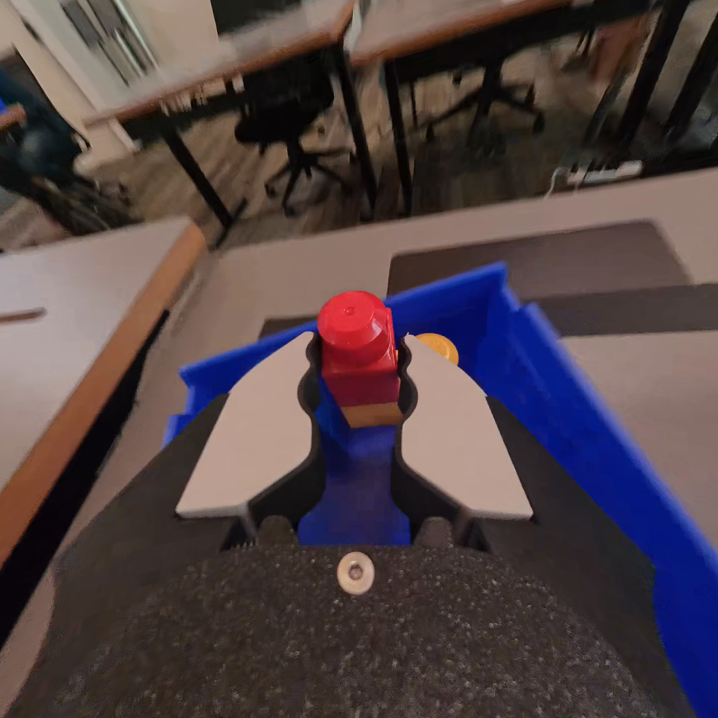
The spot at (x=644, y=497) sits 0.4 feet from the camera.
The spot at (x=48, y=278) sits 1.5 feet from the camera.
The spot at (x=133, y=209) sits 9.3 feet from the camera.
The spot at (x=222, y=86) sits 4.6 feet from the camera.
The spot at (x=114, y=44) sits 11.0 feet from the camera.
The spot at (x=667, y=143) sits 4.5 feet from the camera.
